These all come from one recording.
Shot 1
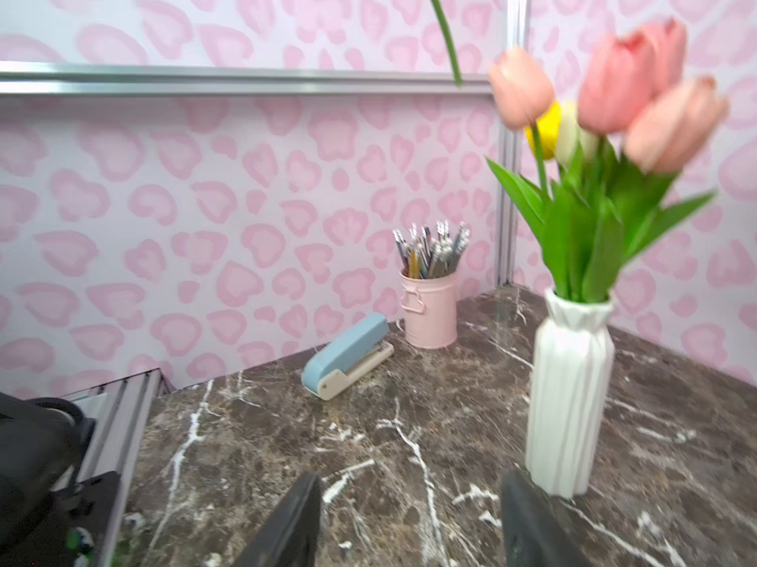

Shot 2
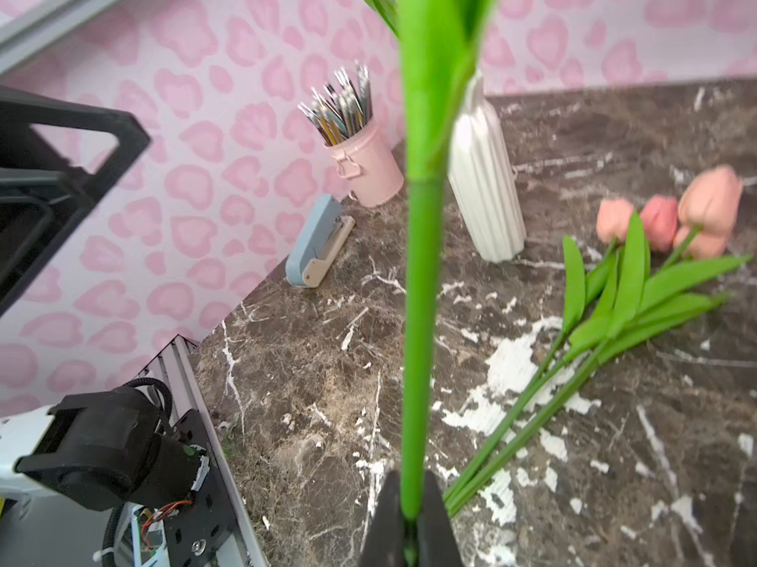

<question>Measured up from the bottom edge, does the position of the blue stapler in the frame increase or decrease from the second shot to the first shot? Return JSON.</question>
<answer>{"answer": "decrease"}</answer>
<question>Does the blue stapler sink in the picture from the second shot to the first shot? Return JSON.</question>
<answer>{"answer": "yes"}</answer>
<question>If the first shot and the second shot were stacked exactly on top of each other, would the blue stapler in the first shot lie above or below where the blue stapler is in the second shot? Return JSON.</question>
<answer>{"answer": "below"}</answer>
